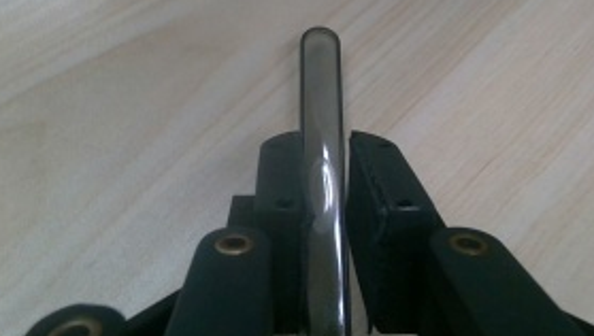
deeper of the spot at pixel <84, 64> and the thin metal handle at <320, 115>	spot at pixel <84, 64>
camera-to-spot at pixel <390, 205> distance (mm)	77
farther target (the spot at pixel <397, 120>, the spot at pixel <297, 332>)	spot at pixel <397, 120>
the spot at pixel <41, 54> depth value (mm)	126
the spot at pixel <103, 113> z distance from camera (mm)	122
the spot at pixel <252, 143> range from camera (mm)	124
